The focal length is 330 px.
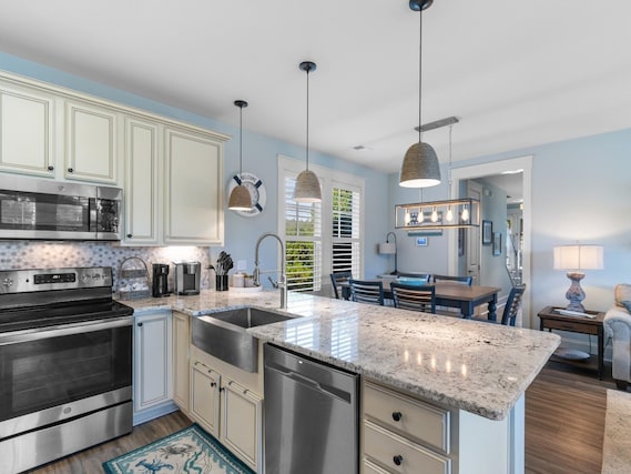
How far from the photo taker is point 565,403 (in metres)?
2.83

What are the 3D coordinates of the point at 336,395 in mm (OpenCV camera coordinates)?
(83, 635, 1335)

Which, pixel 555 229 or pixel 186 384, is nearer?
pixel 186 384

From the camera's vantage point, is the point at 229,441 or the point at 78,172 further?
the point at 78,172

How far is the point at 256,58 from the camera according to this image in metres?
2.32

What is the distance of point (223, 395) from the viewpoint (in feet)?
6.56

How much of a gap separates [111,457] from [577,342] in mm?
4918

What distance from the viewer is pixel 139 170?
2596 mm

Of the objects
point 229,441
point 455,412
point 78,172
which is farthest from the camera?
point 78,172

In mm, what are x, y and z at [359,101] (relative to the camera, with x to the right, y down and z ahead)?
(399, -1224, 3019)

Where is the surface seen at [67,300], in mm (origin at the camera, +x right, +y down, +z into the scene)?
(-1796, 456, 2384)

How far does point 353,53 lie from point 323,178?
8.02 feet

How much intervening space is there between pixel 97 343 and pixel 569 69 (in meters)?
3.80

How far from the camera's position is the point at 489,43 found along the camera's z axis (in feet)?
7.02

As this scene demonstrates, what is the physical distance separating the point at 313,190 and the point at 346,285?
1732mm

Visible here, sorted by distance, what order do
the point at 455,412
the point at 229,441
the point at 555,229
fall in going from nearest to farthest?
the point at 455,412 → the point at 229,441 → the point at 555,229

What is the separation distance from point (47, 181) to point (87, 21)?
3.31 ft

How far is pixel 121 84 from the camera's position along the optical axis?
2.69 meters

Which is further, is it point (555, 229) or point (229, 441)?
point (555, 229)

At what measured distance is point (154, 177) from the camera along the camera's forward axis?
2.68m

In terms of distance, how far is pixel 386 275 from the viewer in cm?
545

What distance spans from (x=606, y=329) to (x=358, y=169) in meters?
3.56

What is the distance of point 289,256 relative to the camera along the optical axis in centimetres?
421
